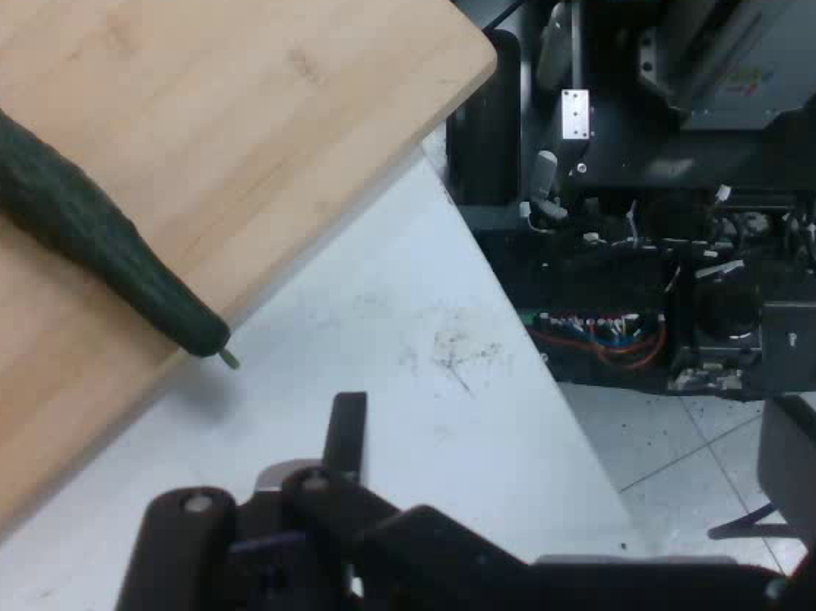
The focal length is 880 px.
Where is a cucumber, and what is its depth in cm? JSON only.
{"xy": [62, 222], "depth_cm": 36.2}
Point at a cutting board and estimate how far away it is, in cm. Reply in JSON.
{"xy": [237, 72], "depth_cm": 41.0}
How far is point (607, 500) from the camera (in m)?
0.38
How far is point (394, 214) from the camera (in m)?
0.40
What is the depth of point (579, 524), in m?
0.37
